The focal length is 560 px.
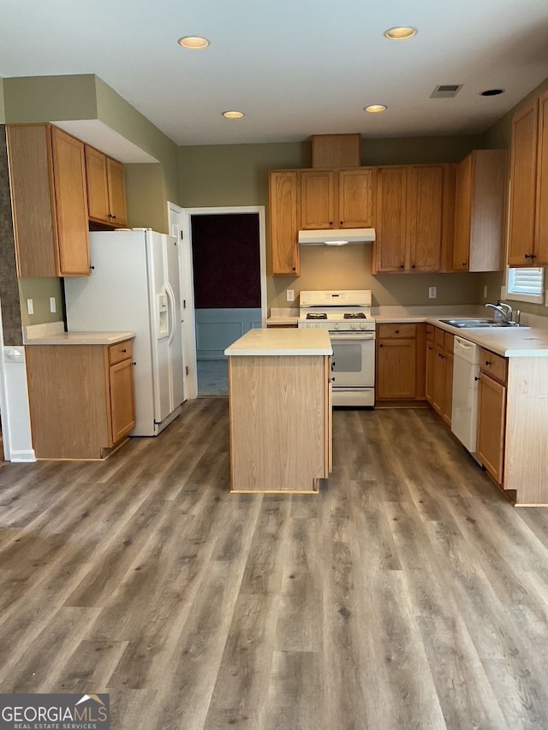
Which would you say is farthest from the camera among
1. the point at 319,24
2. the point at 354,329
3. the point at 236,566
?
the point at 354,329

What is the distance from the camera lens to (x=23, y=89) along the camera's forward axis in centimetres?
363

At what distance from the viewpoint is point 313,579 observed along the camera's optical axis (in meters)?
2.39

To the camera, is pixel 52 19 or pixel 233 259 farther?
pixel 233 259

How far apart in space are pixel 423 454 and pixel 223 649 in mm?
2497

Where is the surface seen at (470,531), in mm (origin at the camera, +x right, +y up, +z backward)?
(988, -839, -2805)

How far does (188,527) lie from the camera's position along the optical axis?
2.93 meters

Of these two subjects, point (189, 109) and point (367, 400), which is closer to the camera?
point (189, 109)

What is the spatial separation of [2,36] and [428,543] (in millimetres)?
3458

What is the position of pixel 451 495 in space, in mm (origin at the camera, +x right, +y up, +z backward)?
(1043, -769, -3273)

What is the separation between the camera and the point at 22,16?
2807mm

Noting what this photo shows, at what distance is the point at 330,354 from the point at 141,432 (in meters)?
2.16

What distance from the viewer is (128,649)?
76.9 inches

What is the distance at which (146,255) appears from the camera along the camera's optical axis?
4.47 metres

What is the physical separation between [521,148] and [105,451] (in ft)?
11.6

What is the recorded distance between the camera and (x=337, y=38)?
3.18m

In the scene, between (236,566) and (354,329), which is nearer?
(236,566)

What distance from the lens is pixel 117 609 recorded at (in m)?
2.19

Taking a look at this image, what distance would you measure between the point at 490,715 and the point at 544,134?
301 centimetres

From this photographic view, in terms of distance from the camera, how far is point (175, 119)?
4.73m

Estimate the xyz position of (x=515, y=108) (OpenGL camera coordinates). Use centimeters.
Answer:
(198, 212, -459)

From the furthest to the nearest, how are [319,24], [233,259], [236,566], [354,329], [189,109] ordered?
1. [233,259]
2. [354,329]
3. [189,109]
4. [319,24]
5. [236,566]

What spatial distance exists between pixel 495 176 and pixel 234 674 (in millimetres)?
4470
